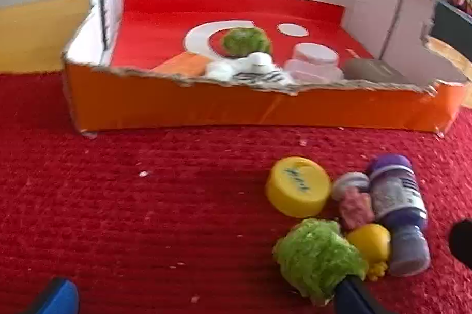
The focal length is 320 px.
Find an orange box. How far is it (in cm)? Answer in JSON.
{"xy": [256, 112], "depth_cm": 16.4}
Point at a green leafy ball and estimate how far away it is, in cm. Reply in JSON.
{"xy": [245, 40], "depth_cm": 21.7}
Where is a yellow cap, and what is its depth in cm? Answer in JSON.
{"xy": [298, 187], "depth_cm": 13.8}
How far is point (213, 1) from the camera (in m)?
0.29
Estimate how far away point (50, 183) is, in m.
0.14
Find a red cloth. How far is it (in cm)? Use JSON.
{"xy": [49, 192], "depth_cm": 13.9}
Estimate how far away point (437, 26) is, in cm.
75.3
